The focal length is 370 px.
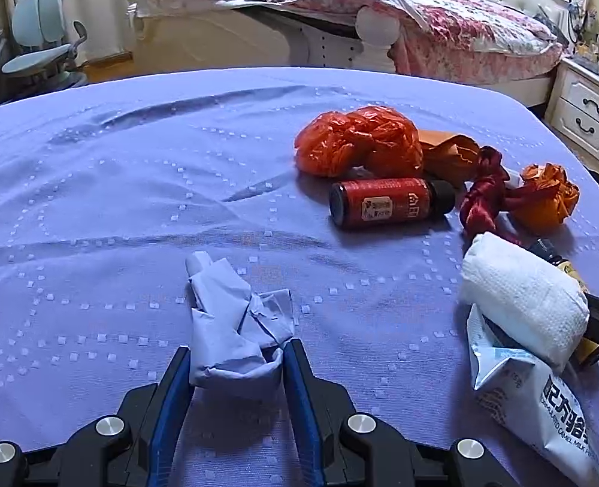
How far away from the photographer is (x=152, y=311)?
14.5cm

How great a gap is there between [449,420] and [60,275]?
18.7 cm

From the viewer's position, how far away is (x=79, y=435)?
2.41 inches

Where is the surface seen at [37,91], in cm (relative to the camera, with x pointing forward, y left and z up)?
(177.4, 162.3, 102.6)

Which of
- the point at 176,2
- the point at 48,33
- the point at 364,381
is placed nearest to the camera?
the point at 364,381

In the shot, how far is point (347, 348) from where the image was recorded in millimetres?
142

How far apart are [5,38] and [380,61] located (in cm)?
247.7

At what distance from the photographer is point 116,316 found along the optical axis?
14.2 centimetres

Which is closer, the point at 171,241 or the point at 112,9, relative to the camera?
the point at 171,241

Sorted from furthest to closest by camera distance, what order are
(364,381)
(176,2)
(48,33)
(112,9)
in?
(112,9) > (48,33) > (176,2) > (364,381)

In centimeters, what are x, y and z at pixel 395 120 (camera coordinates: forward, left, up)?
(20.0, -5.7, 7.0)

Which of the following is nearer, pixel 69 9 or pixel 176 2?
pixel 176 2

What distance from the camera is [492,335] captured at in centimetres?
13.1

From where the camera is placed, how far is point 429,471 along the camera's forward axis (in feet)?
0.221

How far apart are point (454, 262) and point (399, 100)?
0.682ft

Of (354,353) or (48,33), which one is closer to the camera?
(354,353)

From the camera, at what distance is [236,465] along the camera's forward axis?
0.105 m

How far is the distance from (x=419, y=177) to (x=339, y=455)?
0.165 metres

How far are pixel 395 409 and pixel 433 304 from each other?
55 millimetres

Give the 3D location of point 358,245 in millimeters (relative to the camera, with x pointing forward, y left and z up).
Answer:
(183, -30, -1)

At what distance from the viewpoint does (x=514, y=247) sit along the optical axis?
0.465 feet

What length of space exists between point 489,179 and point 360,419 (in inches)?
6.46

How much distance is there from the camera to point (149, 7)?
1460 mm
